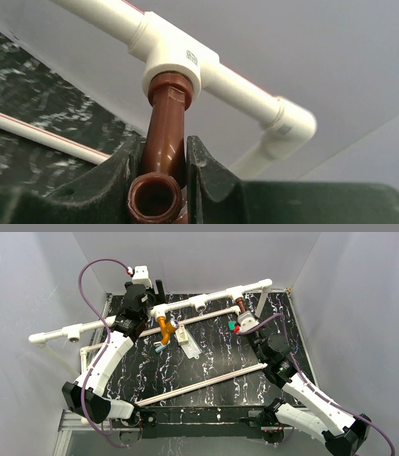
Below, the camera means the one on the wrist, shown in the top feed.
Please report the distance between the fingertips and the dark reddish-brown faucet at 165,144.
Approx. 21 millimeters

